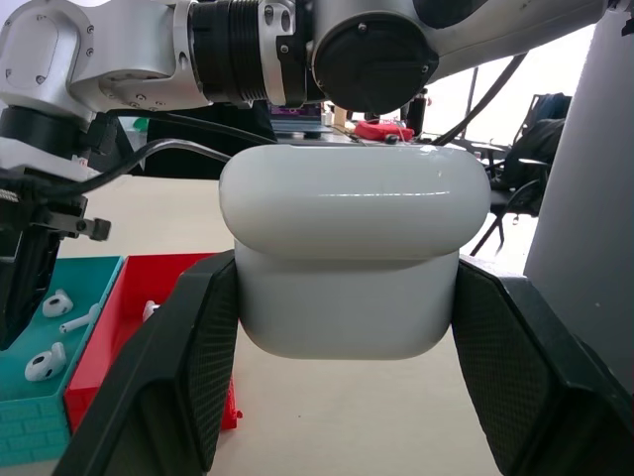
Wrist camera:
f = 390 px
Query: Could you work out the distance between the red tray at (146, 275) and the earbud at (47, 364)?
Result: 102 mm
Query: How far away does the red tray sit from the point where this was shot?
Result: 342 mm
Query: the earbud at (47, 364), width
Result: 18 mm
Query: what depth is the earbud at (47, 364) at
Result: 261 mm
